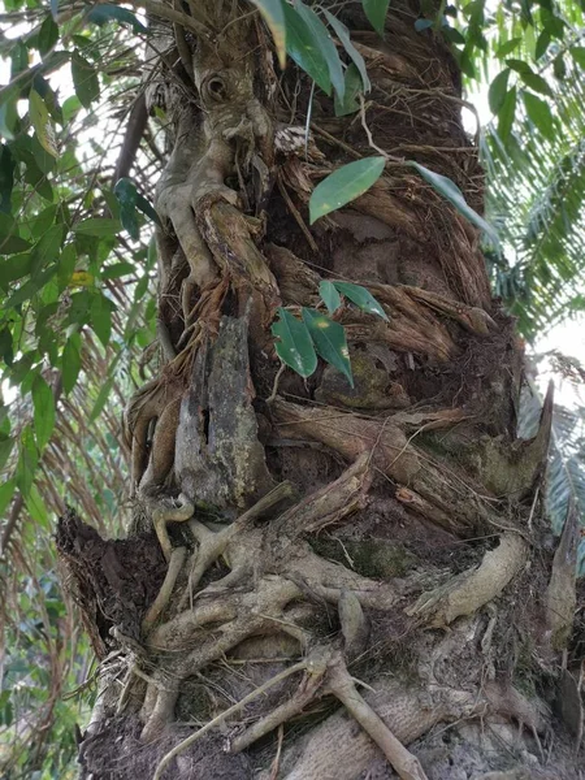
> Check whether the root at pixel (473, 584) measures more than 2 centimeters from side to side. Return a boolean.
true
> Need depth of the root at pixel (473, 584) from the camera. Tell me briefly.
Close to 167 centimeters.
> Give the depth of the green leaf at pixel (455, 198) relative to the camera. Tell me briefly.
I'd estimate 139 centimeters.
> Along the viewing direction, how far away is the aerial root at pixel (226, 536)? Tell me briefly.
Maybe 171 centimeters.
